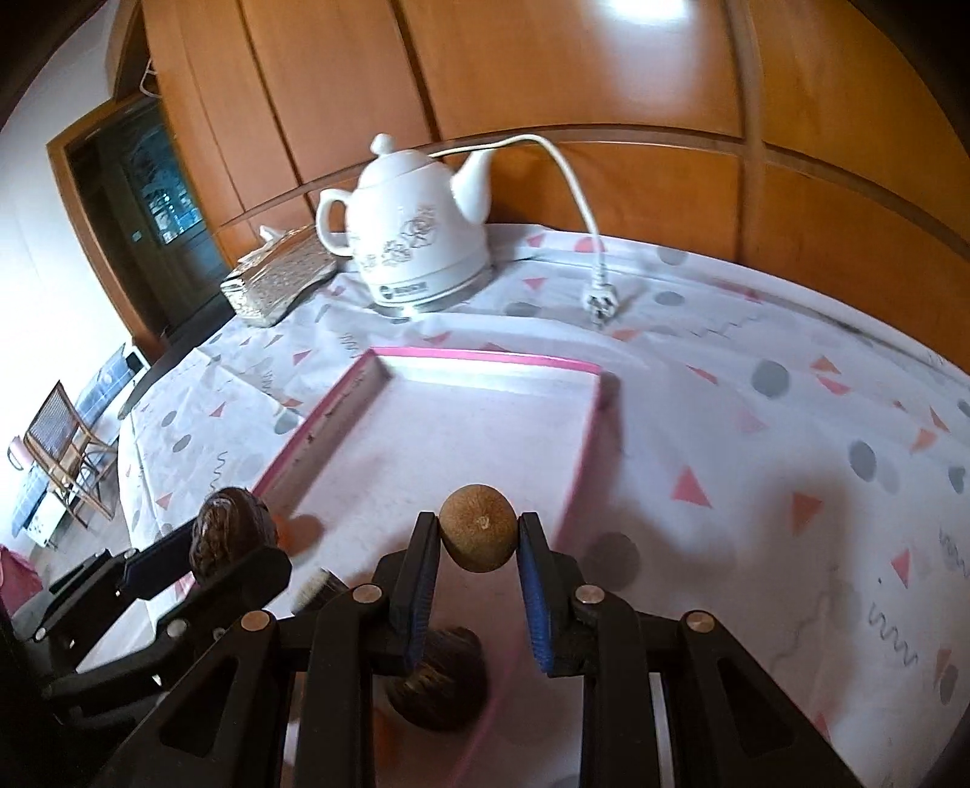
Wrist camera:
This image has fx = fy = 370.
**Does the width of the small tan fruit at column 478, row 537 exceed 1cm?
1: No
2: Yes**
2

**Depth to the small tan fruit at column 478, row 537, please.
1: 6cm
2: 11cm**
2

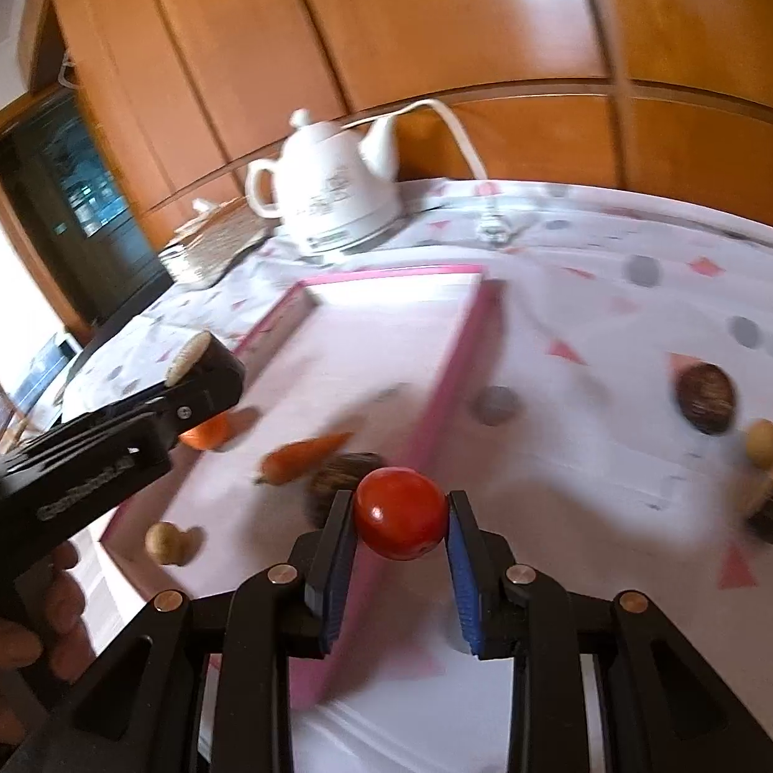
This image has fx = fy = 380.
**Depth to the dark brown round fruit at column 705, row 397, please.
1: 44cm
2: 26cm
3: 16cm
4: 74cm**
3

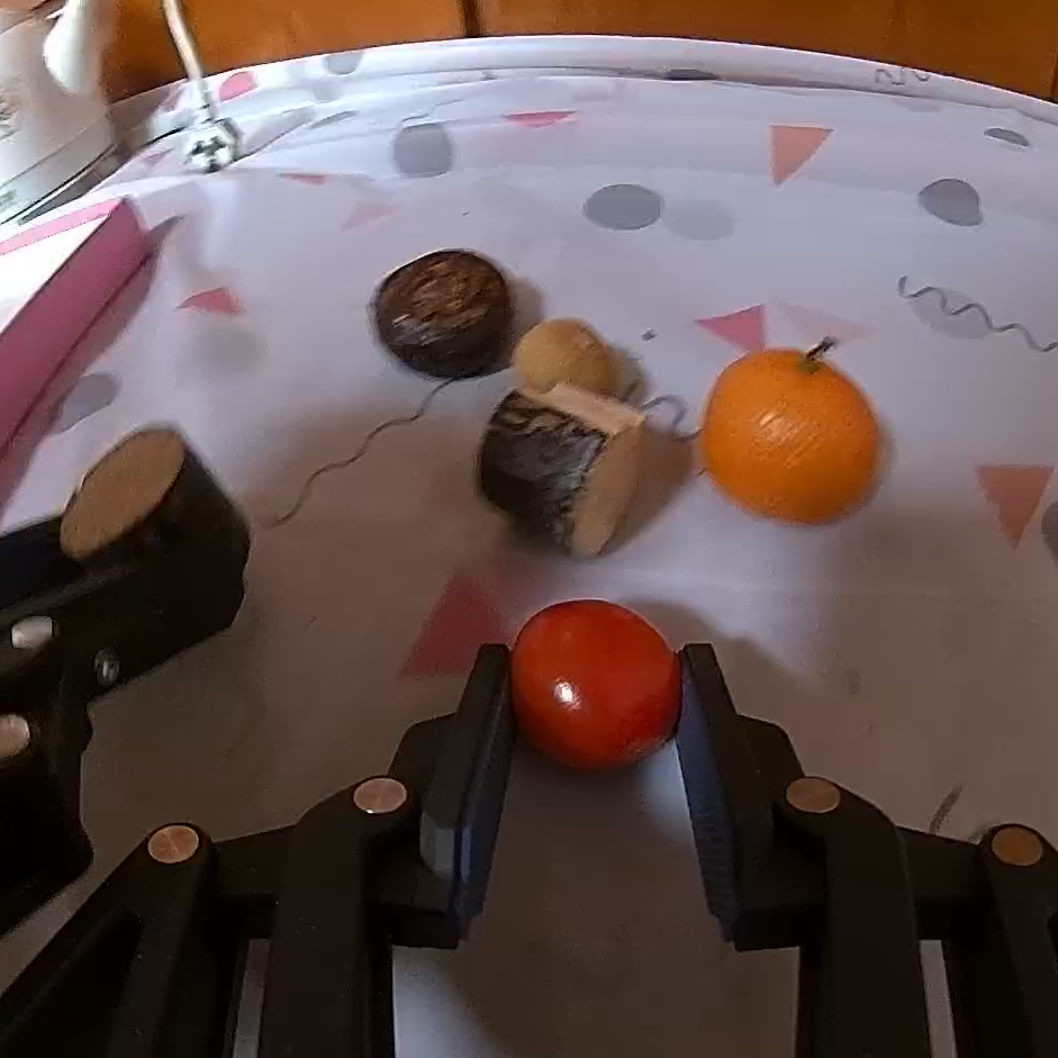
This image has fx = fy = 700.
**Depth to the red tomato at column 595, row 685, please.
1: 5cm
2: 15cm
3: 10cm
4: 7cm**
3

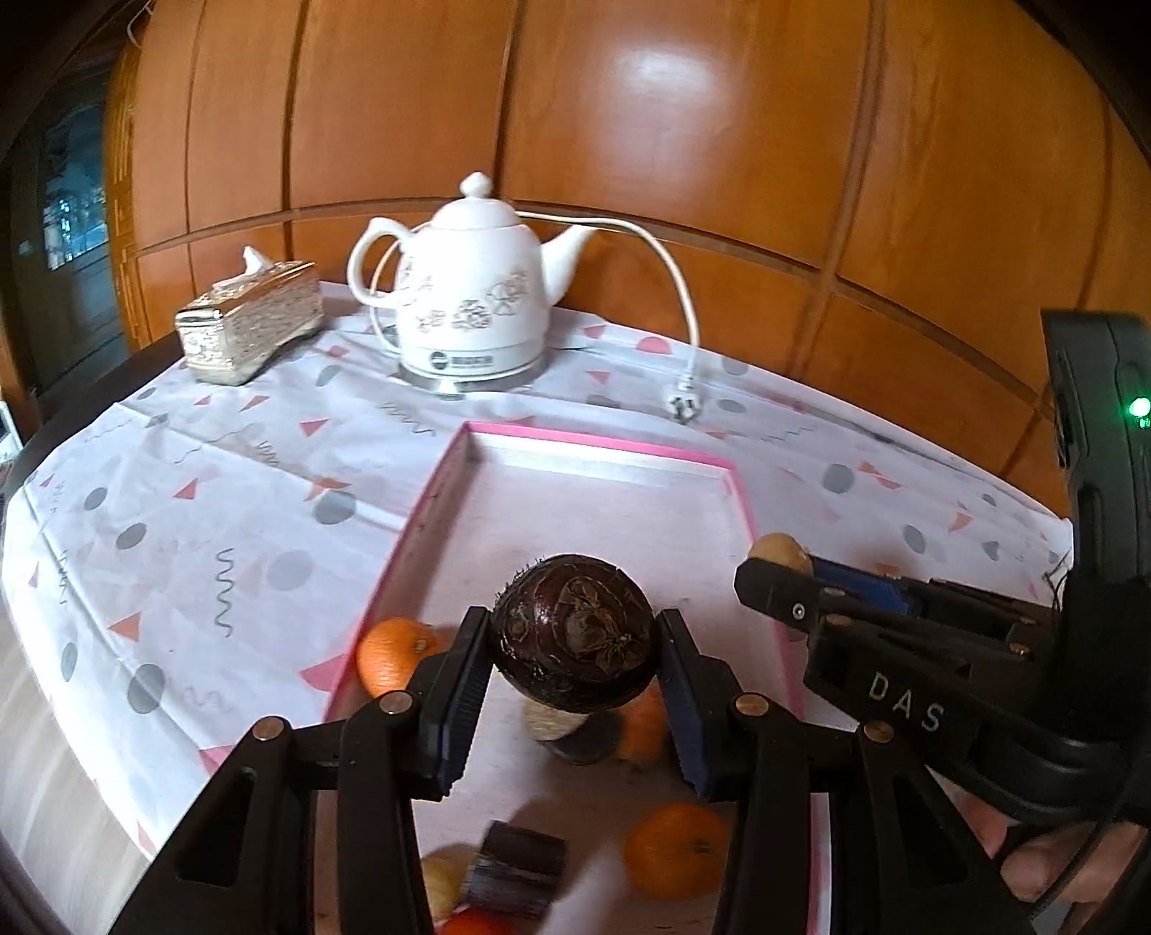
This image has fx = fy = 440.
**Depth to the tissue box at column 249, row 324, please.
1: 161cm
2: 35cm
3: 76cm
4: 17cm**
2

